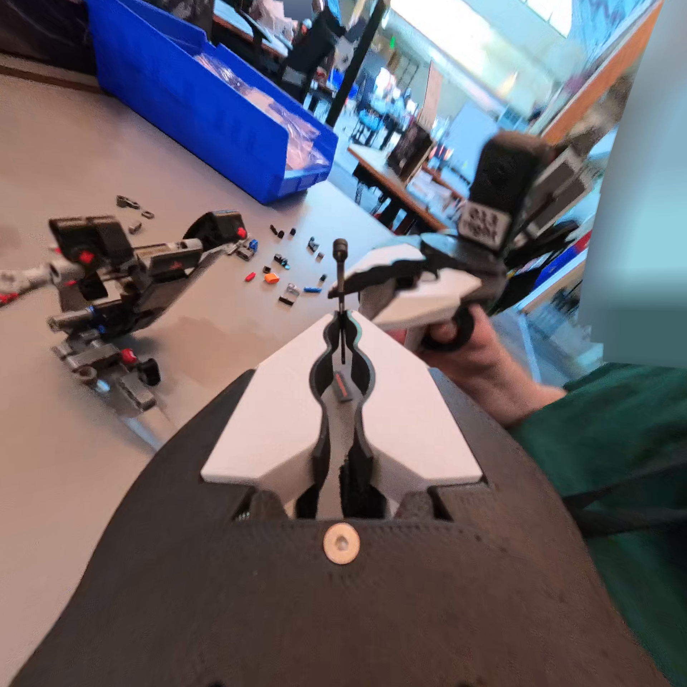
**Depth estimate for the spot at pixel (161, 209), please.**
29.7 centimeters.

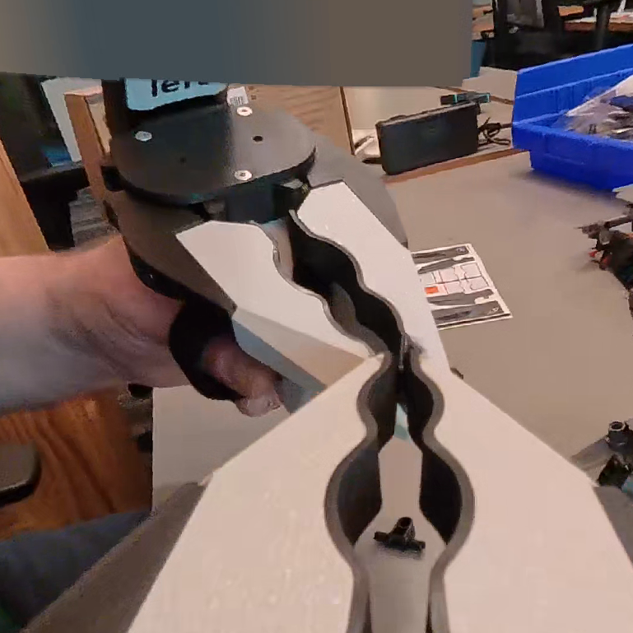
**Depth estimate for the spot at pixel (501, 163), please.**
81.9 centimeters.

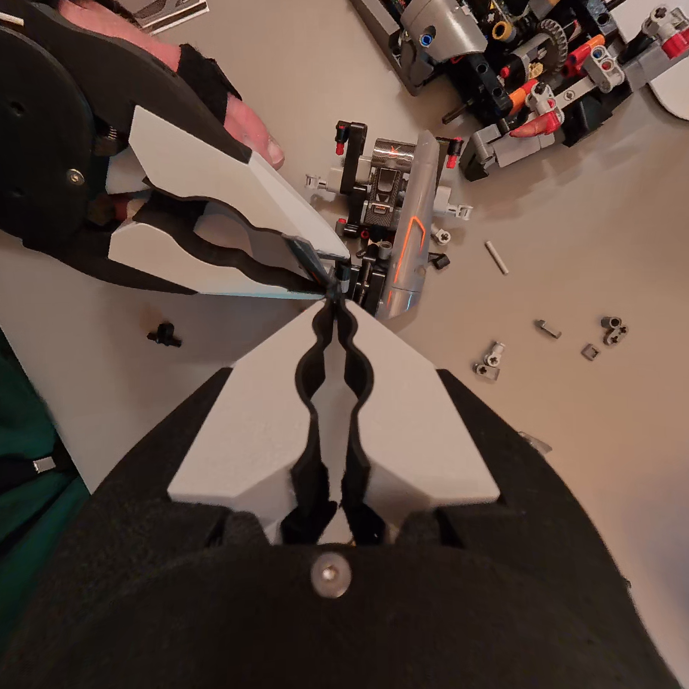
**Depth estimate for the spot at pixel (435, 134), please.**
22.4 centimeters.

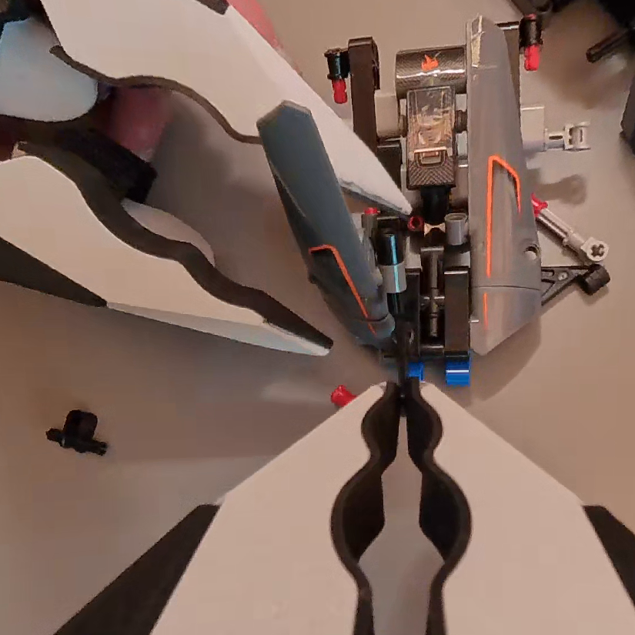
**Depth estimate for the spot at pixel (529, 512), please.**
8.5 centimeters.

